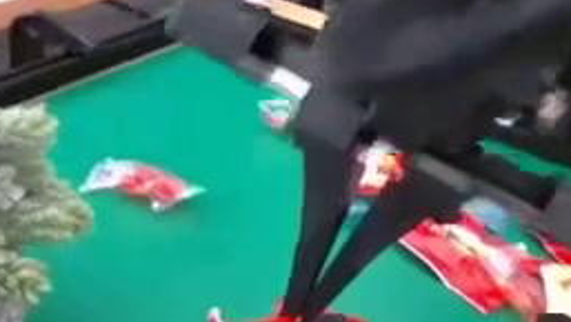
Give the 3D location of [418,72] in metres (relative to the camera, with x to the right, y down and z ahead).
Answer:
(0.041, -0.027, 0.219)

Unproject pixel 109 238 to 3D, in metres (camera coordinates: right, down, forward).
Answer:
(-0.104, 0.048, 0.441)

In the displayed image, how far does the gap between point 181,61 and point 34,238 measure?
411mm

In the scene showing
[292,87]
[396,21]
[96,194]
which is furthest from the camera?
[96,194]

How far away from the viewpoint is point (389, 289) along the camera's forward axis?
0.432 m

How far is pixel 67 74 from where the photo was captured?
0.611 m

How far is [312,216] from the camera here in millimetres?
271

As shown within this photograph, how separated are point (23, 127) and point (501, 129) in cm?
44.7

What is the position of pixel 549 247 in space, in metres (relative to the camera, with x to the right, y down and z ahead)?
(0.184, 0.060, 0.483)

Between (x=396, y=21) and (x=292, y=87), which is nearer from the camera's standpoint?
(x=396, y=21)

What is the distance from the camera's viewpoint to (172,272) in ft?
1.379

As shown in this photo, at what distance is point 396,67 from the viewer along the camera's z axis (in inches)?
8.84

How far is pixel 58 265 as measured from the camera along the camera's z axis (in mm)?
415

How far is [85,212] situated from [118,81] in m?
0.324

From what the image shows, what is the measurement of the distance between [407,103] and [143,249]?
0.249 metres

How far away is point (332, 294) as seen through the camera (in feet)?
0.905

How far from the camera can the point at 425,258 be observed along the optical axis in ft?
1.498

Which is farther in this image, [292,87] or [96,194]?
[96,194]

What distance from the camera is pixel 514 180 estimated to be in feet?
0.842

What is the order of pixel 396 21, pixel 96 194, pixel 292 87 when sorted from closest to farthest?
pixel 396 21
pixel 292 87
pixel 96 194

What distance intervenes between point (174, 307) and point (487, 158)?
20.8 centimetres

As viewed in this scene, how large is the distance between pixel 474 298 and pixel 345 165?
0.711ft
